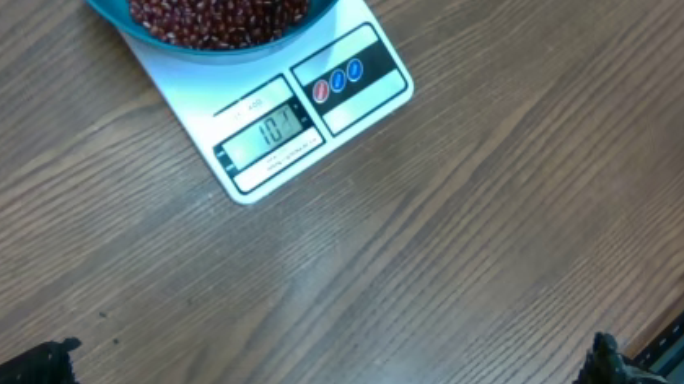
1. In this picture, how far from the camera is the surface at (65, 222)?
34.1cm
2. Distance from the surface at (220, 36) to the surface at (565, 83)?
26.9cm
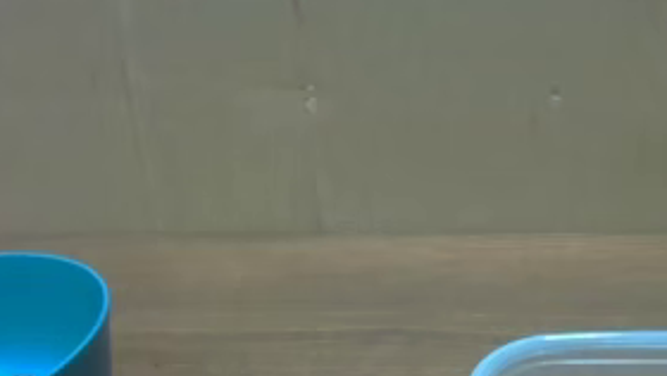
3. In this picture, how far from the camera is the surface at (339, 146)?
63.9cm
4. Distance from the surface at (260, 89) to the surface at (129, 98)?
11.1cm
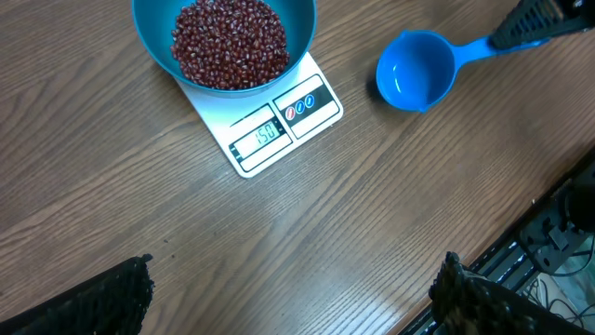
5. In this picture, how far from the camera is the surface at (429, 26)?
43.3cm
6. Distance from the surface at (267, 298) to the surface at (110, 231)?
19.2cm
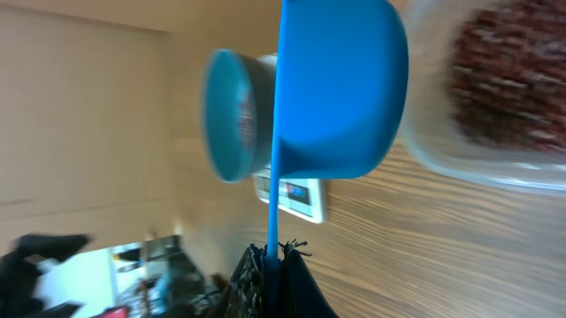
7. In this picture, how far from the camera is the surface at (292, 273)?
7.2cm
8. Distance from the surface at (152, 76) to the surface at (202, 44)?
41.2cm
